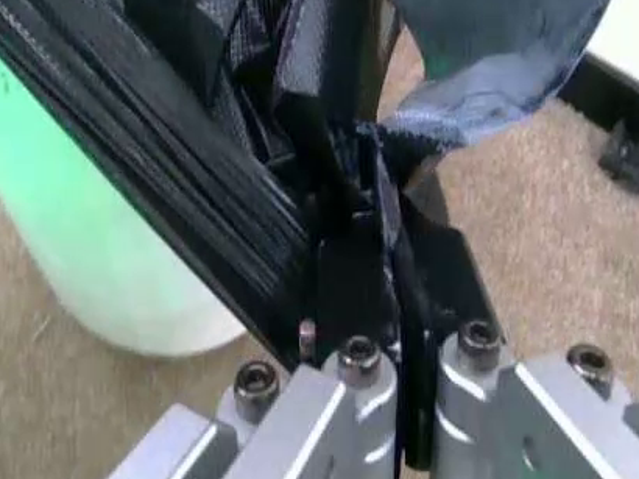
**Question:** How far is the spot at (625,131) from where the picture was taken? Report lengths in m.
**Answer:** Approx. 0.506m.

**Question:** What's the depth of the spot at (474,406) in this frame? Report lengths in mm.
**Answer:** Approx. 86mm.

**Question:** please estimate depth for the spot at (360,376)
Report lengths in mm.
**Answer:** Approx. 87mm.

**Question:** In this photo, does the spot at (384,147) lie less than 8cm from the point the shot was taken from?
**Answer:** No.

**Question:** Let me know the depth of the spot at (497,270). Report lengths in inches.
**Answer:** Approx. 16.6in.

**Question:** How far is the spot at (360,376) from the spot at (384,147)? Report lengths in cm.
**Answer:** Approx. 5.0cm.

